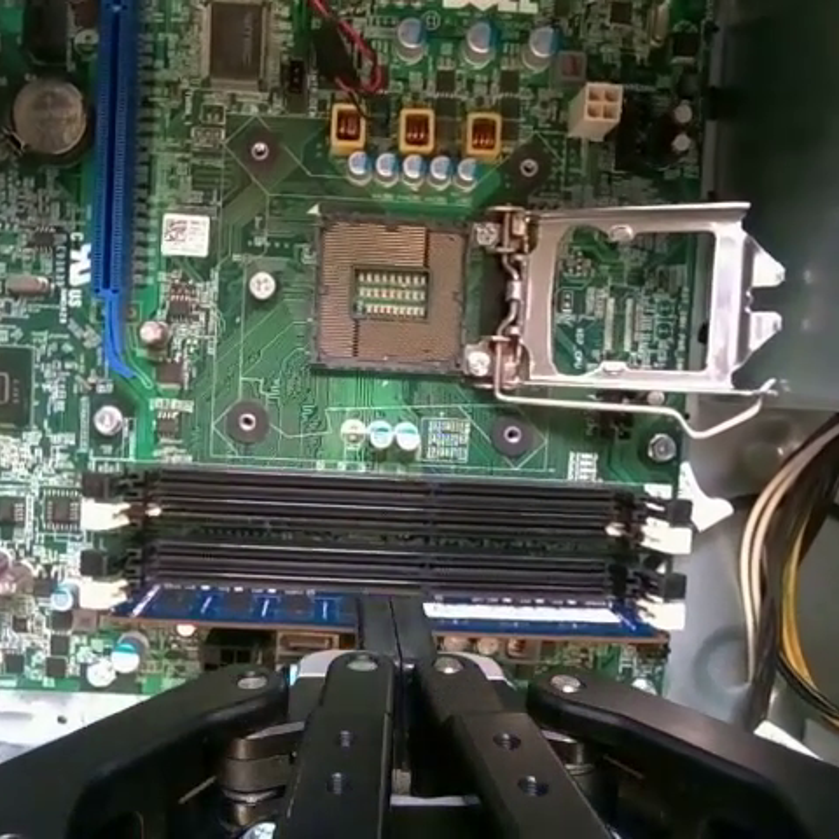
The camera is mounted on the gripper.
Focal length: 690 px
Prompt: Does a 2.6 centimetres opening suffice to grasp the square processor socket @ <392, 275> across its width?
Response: no

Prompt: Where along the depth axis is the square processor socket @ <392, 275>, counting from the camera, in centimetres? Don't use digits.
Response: nineteen centimetres

